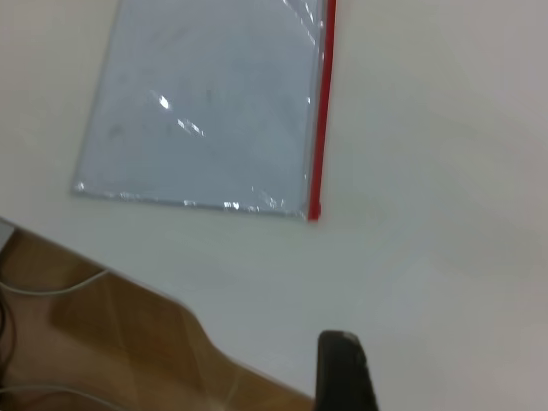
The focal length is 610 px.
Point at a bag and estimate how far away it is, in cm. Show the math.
Position in the image: (218, 92)
Edges: (100, 73), (328, 92)
Apparent span = sqrt((328 - 100)^2 + (92 - 73)^2) = 229 px
Real span ≈ 23.1 cm
Distance = focal length * real span / apparent span = 610 * 23.1 / 229 = 61.5 cm
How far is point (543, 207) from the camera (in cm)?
53.9
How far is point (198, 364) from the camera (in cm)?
121.6
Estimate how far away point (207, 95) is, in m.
0.603
